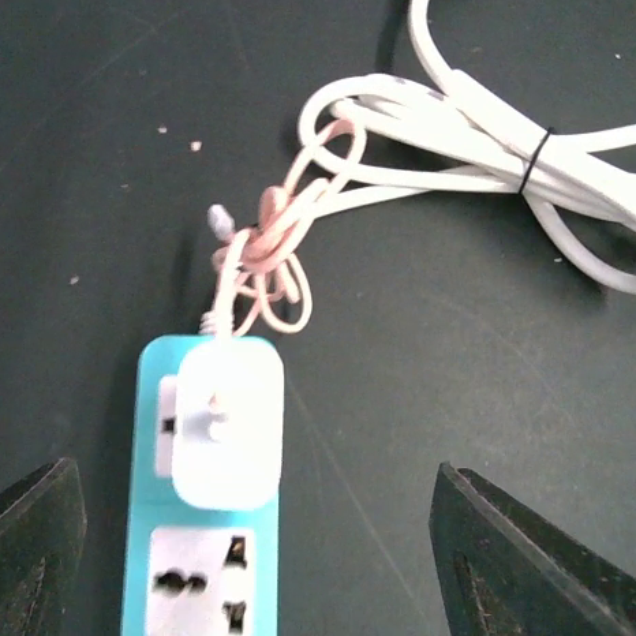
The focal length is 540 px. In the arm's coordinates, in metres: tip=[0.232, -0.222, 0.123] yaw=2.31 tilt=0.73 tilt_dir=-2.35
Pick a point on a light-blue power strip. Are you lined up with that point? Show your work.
Light-blue power strip: pixel (154, 505)
Going straight down, the gripper lands at: (266, 489)
Gap right in the image ≈ -0.039 m
Gap up in the image ≈ -0.007 m
Image right, in the arm's axes = (cos(yaw), sin(yaw)) = (cos(2.31), sin(2.31)) = (-0.674, 0.739)
Image up, in the arm's axes = (-sin(yaw), cos(yaw)) = (-0.739, -0.674)
Move = gap right × image right + gap up × image up = -0.039 × (-0.674, 0.739) + (-0.007) × (-0.739, -0.674) = (0.031, -0.024) m
New position = tip + move = (0.232, -0.222) + (0.031, -0.024) = (0.263, -0.246) m
Distance to move = √(0.031² + (-0.024)²) = 0.039 m
Lined up (within 0.02 m)? 0.039 ≥ 0.02, so no
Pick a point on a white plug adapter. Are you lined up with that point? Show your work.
White plug adapter: pixel (231, 377)
Going straight down, the gripper lands at: (266, 489)
Gap right in the image ≈ -0.009 m
Gap up in the image ≈ 0.029 m
Image right, in the arm's axes = (cos(yaw), sin(yaw)) = (cos(2.31), sin(2.31)) = (-0.674, 0.739)
Image up, in the arm's axes = (-sin(yaw), cos(yaw)) = (-0.739, -0.674)
Move = gap right × image right + gap up × image up = -0.009 × (-0.674, 0.739) + 0.029 × (-0.739, -0.674) = (-0.015, -0.026) m
New position = tip + move = (0.232, -0.222) + (-0.015, -0.026) = (0.217, -0.248) m
Distance to move = √((-0.015)² + (-0.026)²) = 0.030 m
Lined up (within 0.02 m)? 0.030 ≥ 0.02, so no
